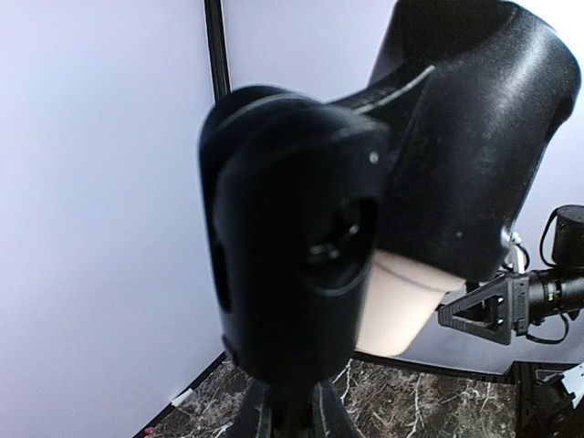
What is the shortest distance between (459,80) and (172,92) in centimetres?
65.8

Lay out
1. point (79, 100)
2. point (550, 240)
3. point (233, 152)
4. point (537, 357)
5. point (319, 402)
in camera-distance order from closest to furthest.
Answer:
point (233, 152), point (319, 402), point (79, 100), point (550, 240), point (537, 357)

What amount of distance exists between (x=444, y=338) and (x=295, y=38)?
2.474 feet

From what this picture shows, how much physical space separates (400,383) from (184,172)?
666 millimetres

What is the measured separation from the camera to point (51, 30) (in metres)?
0.342

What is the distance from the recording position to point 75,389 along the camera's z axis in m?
0.422

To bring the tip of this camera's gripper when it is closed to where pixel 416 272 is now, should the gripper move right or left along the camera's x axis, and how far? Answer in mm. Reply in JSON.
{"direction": "right", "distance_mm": 23}

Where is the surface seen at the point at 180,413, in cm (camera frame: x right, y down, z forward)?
(-2.7, 4.9, 6.6)

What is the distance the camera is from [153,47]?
530 mm

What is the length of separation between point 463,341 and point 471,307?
46.6cm

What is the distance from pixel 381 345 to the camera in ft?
0.211

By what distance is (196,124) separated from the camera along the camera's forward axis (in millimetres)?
667

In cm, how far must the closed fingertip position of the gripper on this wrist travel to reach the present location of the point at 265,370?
4.5

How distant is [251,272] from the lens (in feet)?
0.154

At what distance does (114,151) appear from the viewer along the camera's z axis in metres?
0.495

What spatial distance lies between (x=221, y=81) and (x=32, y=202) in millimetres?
499

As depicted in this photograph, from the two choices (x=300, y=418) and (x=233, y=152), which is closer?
(x=233, y=152)

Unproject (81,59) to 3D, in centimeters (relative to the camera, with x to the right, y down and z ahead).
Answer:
(-34.3, -27.2, 40.5)

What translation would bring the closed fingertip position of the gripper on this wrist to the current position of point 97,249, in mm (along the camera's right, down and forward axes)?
(-330, -3, 387)

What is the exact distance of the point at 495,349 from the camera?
0.581 m

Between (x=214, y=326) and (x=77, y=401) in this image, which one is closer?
(x=77, y=401)

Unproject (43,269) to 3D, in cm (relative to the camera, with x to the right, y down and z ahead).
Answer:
(-38.1, 7.8, 38.9)

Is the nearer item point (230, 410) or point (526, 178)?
point (526, 178)

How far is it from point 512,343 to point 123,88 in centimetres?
98.7

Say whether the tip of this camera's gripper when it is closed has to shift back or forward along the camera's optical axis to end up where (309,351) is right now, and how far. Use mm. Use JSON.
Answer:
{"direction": "back", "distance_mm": 39}

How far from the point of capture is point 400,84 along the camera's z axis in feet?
0.156

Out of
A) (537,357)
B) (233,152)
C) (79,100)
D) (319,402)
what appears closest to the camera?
(233,152)
